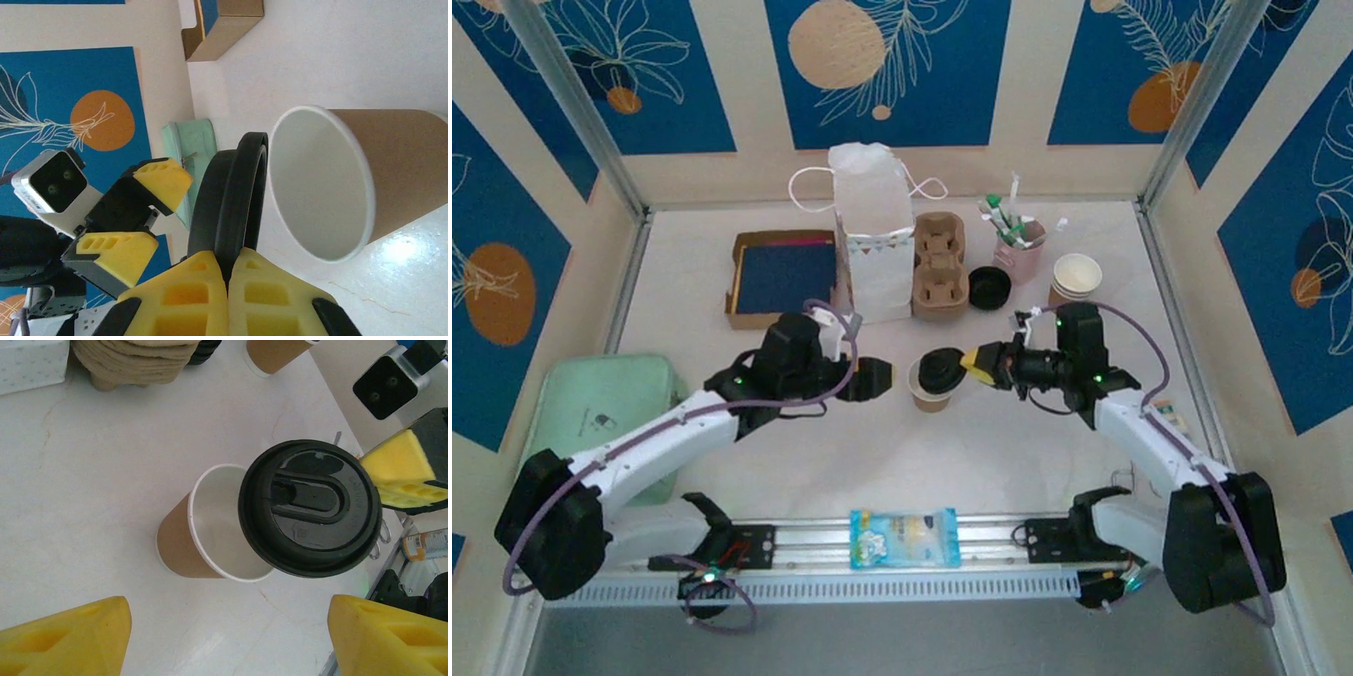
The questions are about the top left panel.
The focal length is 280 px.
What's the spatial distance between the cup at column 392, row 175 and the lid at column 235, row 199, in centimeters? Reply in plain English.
The straight-line distance between the cup at column 392, row 175 and the lid at column 235, row 199 is 8 cm.
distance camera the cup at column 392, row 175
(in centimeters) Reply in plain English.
From the viewpoint of this photo, the cup at column 392, row 175 is 12 cm away.
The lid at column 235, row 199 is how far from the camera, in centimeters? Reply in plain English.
The camera sees the lid at column 235, row 199 at a depth of 9 cm.
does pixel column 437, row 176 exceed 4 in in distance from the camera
Yes
